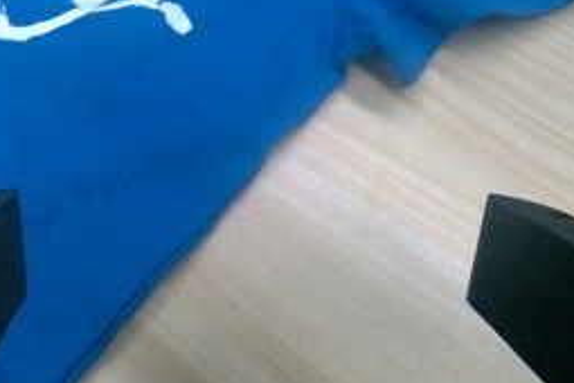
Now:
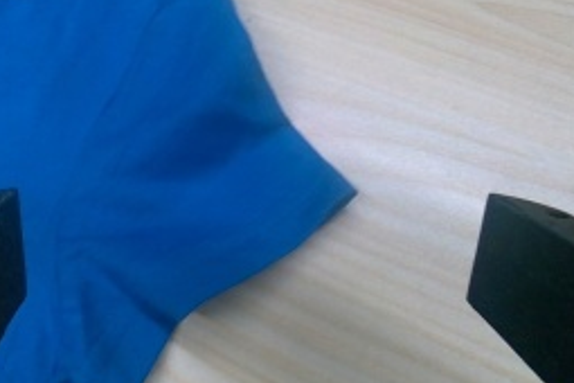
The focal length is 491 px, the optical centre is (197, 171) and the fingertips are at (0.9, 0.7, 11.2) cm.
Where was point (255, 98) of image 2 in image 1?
out of view
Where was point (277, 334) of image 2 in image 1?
[521, 77]
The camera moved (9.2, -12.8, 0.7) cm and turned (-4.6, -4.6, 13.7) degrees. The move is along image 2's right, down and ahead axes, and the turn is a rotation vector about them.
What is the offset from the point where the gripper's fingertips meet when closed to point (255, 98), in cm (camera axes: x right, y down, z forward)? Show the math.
Match in image 1: out of view, so can't triangulate
Depth by eye ≈ 16.9 cm
Right of the camera = (x − centre x) × depth / focal length = (255 − 197) × 16.9 / 491 = 2.0 cm
Down from the camera = (y − centre y) × depth / focal length = (98 − 171) × 16.9 / 491 = -2.5 cm
From the fingertips = (right, down, depth) − fingertips = (2.0, -2.5, 16.9) − (0.9, 0.7, 11.2) = (1.1, -3.2, 5.7) cm
Would the fingertips close on that exact spot? no
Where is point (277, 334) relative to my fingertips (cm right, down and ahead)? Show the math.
Match in image 1: (521, 77)
Lens distortion: small
With the camera's turn undone = (521, 77) rotated by (4.6, 4.6, -13.7) degrees = (550, -57)
Shift in y = -57 − 334 = -391 px
Pixels from centre = -57 − 171 = -228 px
Depth = (focal length × move down − pixels from centre × move ahead) / shift = (491 × (-12.8) − (-228) × 0.7) / (-391) = (-6284.8 − (-159.6)) / (-391) = -6125.2 / (-391) = 15.7 cm
Right of the camera = (x − centre x) × depth / focal length = (277 − 197) × 15.7 / 491 = 2.6 cm
Down from the camera = (y − centre y) × depth / focal length = (334 − 171) × 15.7 / 491 = 5.2 cm
From the fingertips = (right, down, depth) − fingertips = (2.6, 5.2, 15.7) − (0.9, 0.7, 11.2) = (1.7, 4.5, 4.5) cm
Would the fingertips close on that exact spot? no
